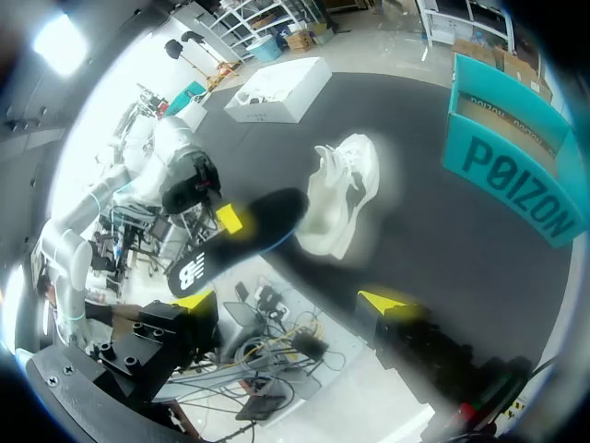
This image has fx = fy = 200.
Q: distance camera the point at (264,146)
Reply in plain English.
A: The distance from the camera to the point at (264,146) is 24.7 inches.
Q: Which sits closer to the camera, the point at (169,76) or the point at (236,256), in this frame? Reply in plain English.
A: The nearer to the camera, of the point at (169,76) and the point at (236,256), is the point at (236,256).
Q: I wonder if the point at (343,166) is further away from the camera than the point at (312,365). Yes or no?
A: No.
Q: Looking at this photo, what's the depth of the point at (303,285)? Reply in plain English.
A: The distance from the camera to the point at (303,285) is 16.0 inches.
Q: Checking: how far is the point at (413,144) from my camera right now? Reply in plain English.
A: Measured from the camera, the point at (413,144) is 14.2 inches away.
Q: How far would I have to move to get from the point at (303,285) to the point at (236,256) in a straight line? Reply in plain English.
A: A straight line from the point at (303,285) to the point at (236,256) would be 8.1 inches long.
